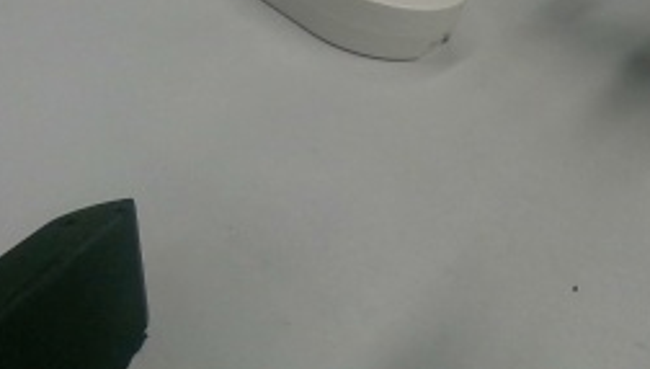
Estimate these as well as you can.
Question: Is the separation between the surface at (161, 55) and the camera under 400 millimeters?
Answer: Yes

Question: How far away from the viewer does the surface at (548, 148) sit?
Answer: 262 millimeters

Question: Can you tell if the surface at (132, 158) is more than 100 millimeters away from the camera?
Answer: Yes

